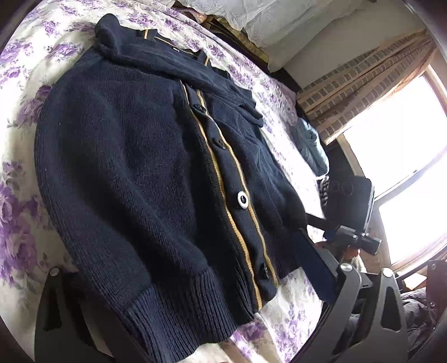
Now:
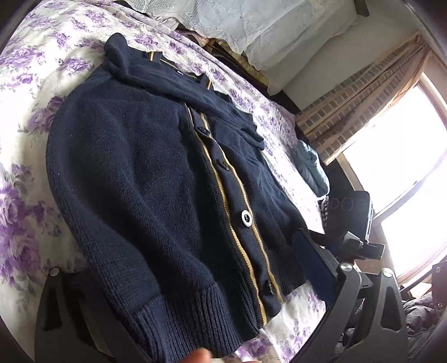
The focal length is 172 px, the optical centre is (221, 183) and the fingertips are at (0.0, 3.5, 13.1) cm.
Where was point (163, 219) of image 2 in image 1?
[156, 203]
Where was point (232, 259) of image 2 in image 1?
[228, 242]
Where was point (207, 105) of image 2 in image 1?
[204, 82]
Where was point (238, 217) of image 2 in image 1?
[234, 198]
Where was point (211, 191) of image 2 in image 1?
[206, 171]
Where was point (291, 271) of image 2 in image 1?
[287, 254]
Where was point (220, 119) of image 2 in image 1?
[218, 96]
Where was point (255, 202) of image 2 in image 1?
[252, 181]
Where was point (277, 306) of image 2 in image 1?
[272, 290]
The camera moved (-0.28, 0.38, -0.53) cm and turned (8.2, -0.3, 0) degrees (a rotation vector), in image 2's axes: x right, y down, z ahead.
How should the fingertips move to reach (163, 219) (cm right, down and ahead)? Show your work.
In image 1: (156, 203)
Lens distortion: small
With the camera's turn undone = (156, 203) rotated by (-8.2, 0.3, 0) degrees = (155, 228)
Parallax in y = 228 − 219 = 9 px, too small to triangulate
Depth ≈ 10.7 cm
Right of the camera ≈ -3.8 cm
Down from the camera ≈ 2.4 cm
From the fingertips = (right, down, depth) − fingertips = (-3.8, 2.4, 10.7) − (0.0, 3.5, 13.1) = (-3.8, -1.1, -2.4) cm
Is that point where the fingertips would close? maybe
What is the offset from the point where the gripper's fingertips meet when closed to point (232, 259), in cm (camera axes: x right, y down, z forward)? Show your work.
In image 1: (228, 242)
Lens distortion: too large to triangulate
Depth ≈ 11.7 cm
Right of the camera ≈ 0.8 cm
Down from the camera ≈ 5.6 cm
From the fingertips = (right, down, depth) − fingertips = (0.8, 5.6, 11.7) − (0.0, 3.5, 13.1) = (0.8, 2.1, -1.4) cm
Is that point where the fingertips would close? maybe
